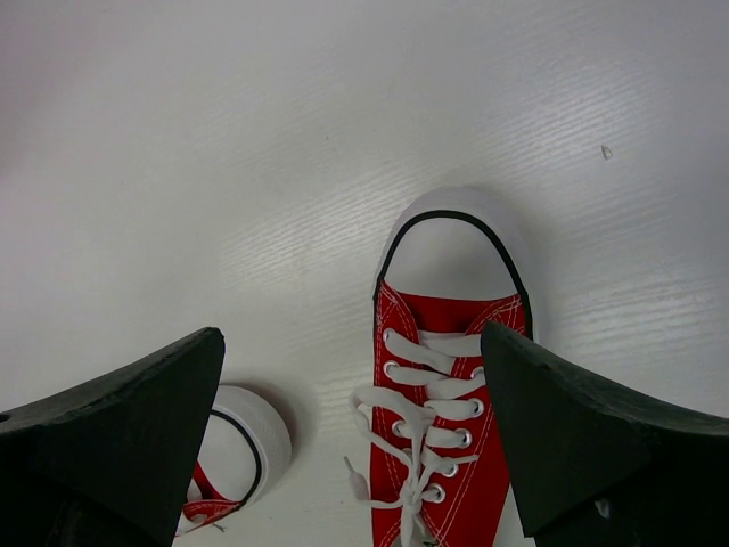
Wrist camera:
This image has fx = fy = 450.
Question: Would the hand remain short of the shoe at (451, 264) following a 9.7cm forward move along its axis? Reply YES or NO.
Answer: NO.

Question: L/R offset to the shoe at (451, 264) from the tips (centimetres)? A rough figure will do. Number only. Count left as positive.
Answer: -5

